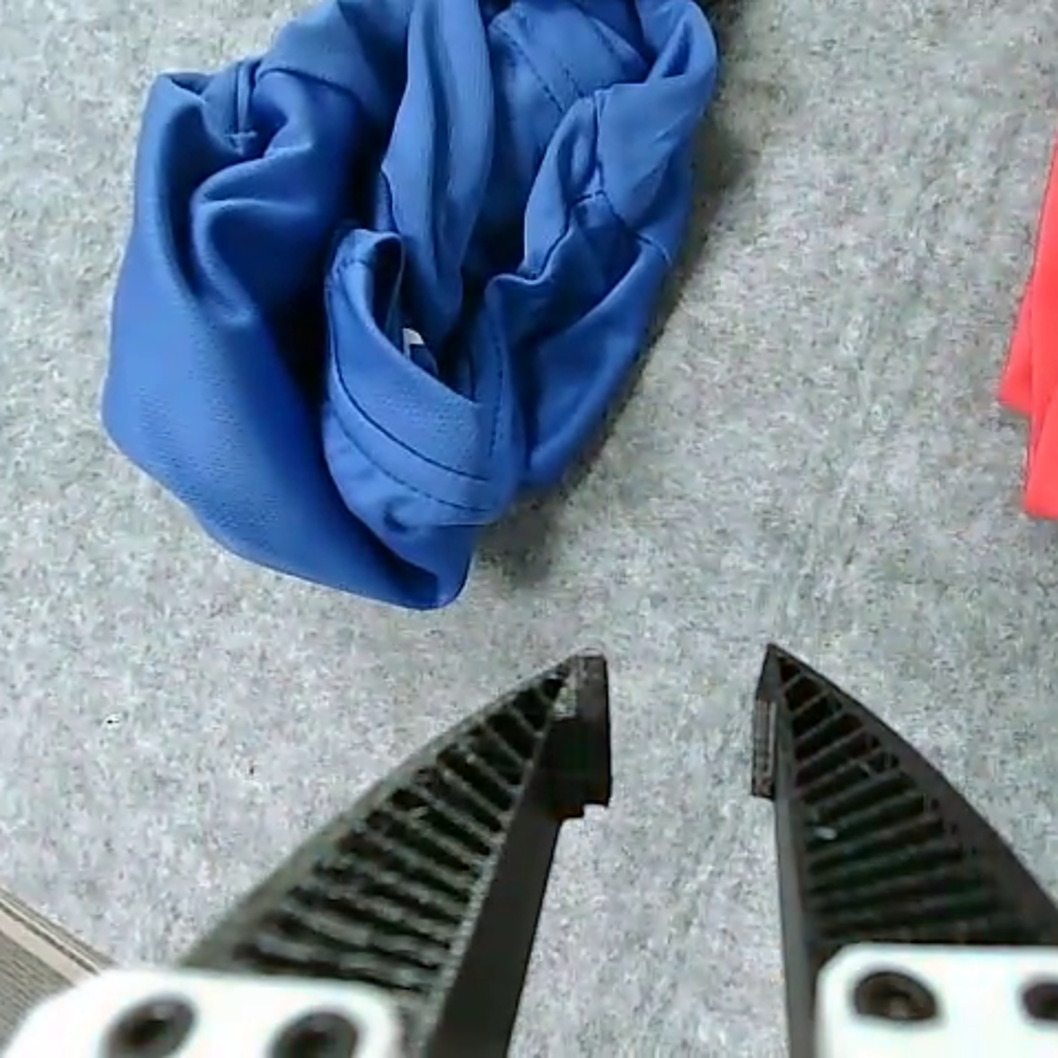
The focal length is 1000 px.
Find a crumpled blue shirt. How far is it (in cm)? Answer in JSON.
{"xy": [404, 289], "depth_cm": 23.5}
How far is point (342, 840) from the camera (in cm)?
9.5
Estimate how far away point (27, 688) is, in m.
0.342
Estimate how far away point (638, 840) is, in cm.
26.2
